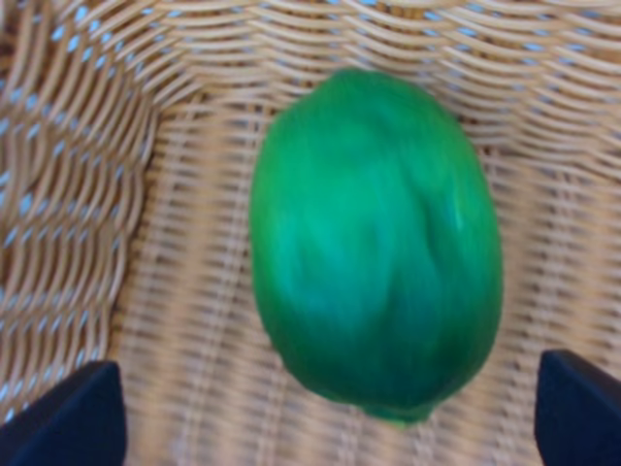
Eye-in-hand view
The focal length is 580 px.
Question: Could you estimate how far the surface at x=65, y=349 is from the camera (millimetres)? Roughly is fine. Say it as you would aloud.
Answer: one hundred seventy-four millimetres

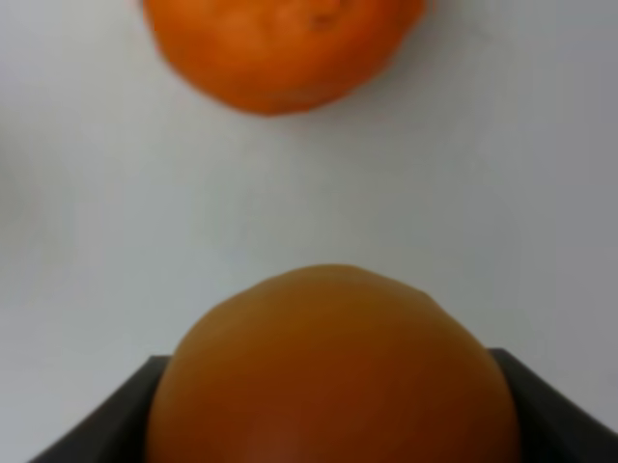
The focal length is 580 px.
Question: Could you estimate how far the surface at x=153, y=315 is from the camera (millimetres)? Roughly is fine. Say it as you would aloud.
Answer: two hundred nine millimetres

